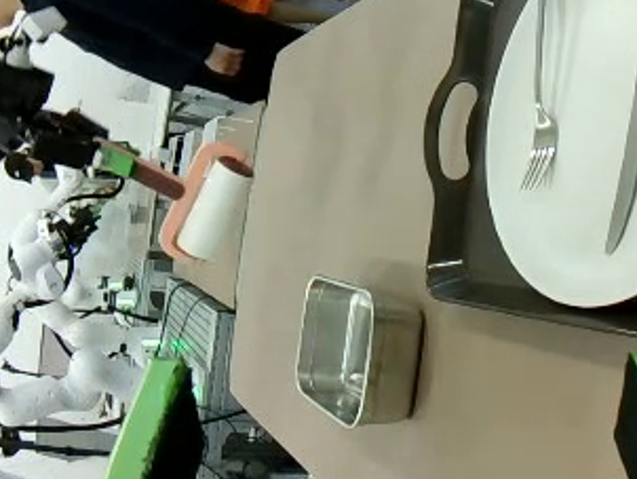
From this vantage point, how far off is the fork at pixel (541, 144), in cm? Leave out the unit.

52.1

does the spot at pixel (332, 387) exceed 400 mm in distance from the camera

yep

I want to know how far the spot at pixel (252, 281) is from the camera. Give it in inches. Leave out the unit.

48.9

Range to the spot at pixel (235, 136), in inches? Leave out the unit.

85.5

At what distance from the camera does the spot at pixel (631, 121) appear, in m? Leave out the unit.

0.425

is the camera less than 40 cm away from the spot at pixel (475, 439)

nope

